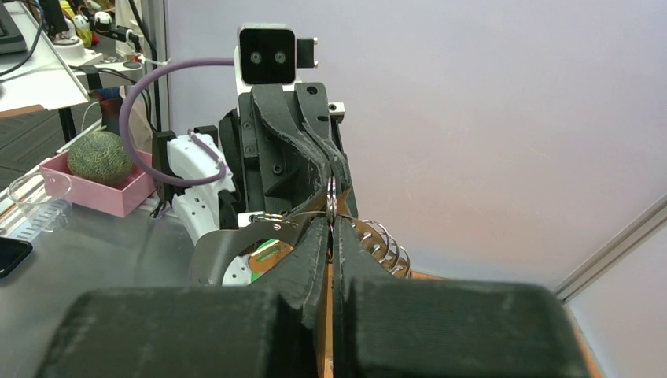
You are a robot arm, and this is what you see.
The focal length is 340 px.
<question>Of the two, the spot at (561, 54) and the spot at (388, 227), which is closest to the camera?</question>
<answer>the spot at (561, 54)</answer>
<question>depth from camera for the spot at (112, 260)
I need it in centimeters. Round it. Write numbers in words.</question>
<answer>sixty-three centimetres</answer>
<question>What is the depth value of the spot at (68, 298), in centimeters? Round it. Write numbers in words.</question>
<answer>fifty-six centimetres</answer>
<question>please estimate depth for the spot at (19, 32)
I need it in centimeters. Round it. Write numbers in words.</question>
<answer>forty centimetres</answer>
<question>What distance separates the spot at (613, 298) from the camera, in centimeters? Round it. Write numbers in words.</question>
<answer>seventy-six centimetres</answer>
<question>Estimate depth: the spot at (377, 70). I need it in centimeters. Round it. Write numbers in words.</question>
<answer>fifty-eight centimetres</answer>
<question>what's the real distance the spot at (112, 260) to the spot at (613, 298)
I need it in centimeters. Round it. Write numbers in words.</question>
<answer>one hundred seven centimetres</answer>
